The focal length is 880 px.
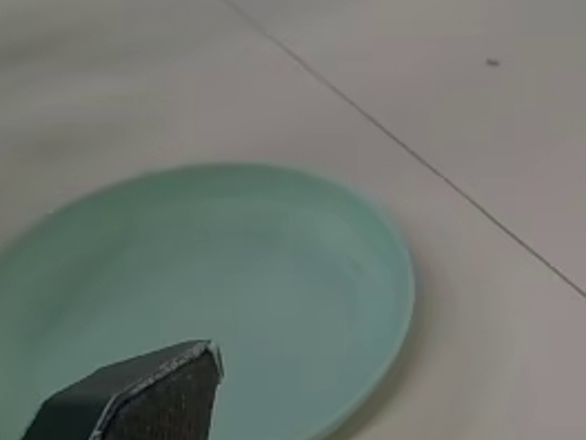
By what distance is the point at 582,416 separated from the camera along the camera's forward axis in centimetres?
32.3

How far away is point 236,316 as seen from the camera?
0.38 metres

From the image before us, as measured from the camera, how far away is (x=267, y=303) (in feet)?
1.27

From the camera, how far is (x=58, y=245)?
42.5 centimetres

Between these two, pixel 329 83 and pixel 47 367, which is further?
pixel 329 83

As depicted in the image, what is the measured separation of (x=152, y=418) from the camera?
0.264 ft

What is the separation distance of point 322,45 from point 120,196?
0.20 m

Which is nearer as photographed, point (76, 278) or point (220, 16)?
point (76, 278)

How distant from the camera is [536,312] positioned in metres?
0.37

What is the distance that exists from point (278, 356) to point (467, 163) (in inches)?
6.72

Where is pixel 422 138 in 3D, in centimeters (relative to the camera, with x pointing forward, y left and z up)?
(48.8, -7.3, 4.5)

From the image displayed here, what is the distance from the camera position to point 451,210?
435mm

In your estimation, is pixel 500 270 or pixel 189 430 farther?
pixel 500 270

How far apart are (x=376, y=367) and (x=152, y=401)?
0.26 meters

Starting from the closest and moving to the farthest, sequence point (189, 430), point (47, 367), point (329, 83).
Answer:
point (189, 430) < point (47, 367) < point (329, 83)

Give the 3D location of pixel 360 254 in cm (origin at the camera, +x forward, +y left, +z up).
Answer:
(40.0, -3.1, -1.6)

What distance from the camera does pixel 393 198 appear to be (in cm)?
44.6

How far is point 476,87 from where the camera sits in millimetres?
527

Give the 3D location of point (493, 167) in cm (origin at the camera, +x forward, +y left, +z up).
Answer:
(46.0, -10.7, 2.8)

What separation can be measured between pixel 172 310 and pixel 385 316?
0.310ft

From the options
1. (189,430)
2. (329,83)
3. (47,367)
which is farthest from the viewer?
(329,83)

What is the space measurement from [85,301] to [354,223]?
127mm

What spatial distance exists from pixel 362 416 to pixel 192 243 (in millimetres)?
135
